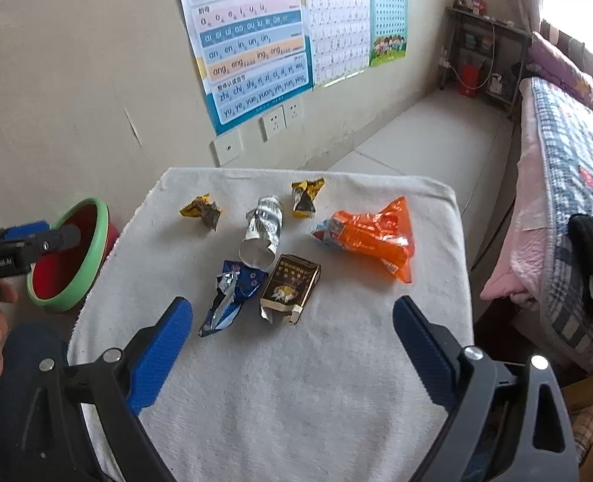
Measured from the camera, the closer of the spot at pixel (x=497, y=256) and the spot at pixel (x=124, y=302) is the spot at pixel (x=124, y=302).
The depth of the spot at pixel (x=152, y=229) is 396 mm.
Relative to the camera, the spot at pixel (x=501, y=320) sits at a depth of 338 mm.
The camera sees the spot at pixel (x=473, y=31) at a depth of 1248 mm.
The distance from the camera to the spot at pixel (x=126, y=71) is 377 mm.
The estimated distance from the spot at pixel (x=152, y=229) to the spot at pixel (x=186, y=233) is 72 mm.
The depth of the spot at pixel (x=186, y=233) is 385 mm.
